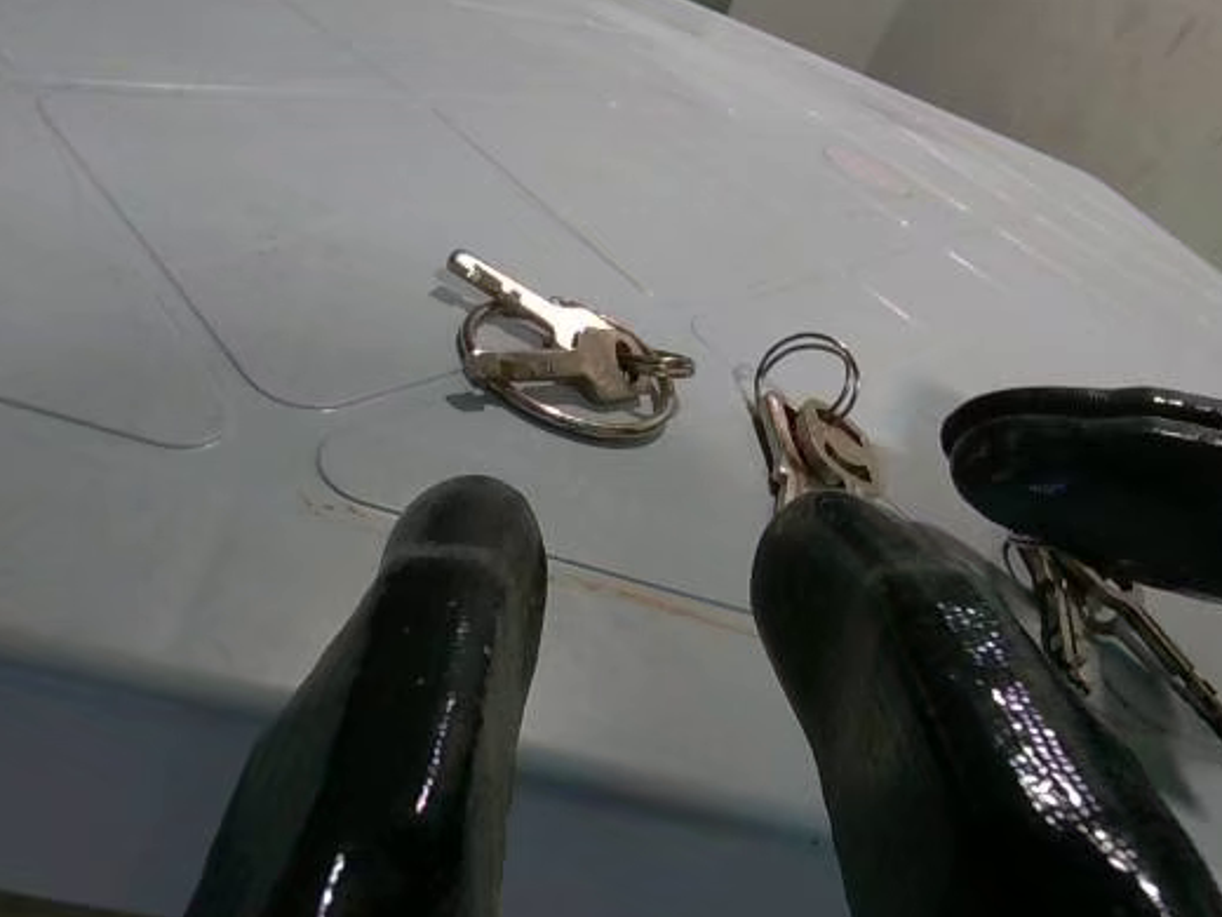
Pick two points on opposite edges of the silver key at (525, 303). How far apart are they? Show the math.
Actual size ≈ 3.1 cm
Opposite edges: (446, 264), (578, 330)
Size in the image = √((578 − 446)² + (330 − 264)²) = 148 px
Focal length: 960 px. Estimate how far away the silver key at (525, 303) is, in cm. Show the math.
Distance = focal length × actual size / size in the image = 960 × 3.1 / 148 = 20.1 cm
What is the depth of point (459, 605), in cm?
7.3
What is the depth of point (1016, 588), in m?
0.189
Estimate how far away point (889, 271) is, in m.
0.338
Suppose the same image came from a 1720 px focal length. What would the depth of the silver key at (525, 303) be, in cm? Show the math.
Distance = focal length × actual size / size in the image = 1720 × 3.1 / 148 = 36.0 cm
